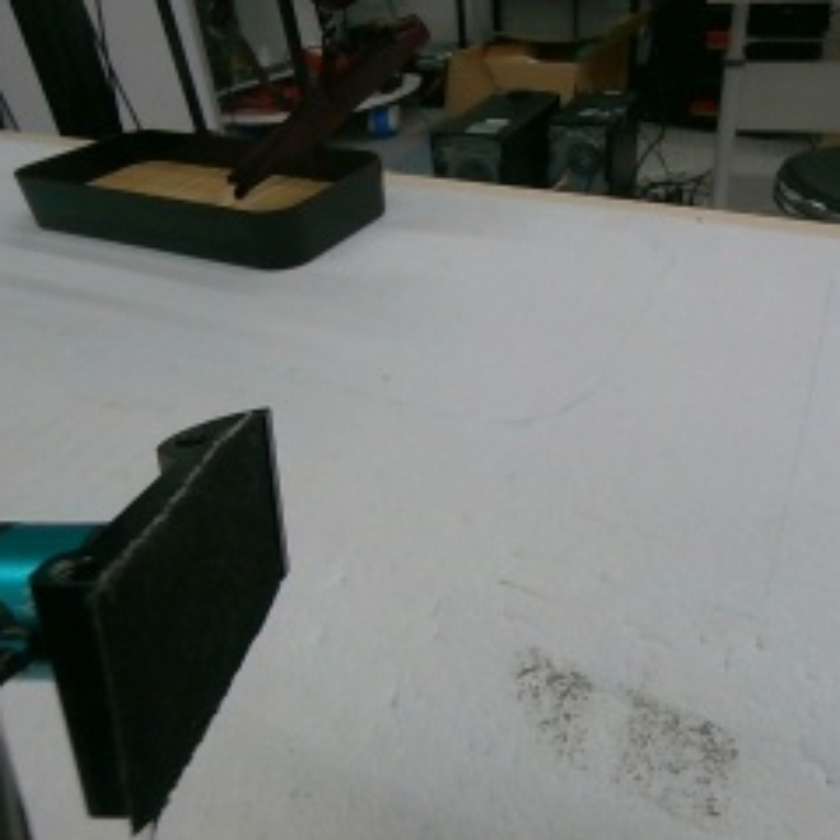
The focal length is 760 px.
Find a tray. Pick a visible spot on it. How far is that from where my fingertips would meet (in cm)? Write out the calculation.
Where the fingertips would meet: at (563, 463), depth: about 11.2 cm
Tray: at (197, 222), depth: about 37.5 cm
Ahead = object depth - fingertip depth = 37.5 - 11.2 = 26.3 cm
Right of the fingertips: about -16.0 cm
Down from the fingertips: about -10.4 cm
Total distance = sqrt(ahead^2 + right^2 + down^2) = sqrt(26.3^2 + (-16.0)^2 + (-10.4)^2) = 32.5 cm
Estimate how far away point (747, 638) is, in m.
0.187
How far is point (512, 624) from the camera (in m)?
0.193
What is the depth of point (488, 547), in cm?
21.5
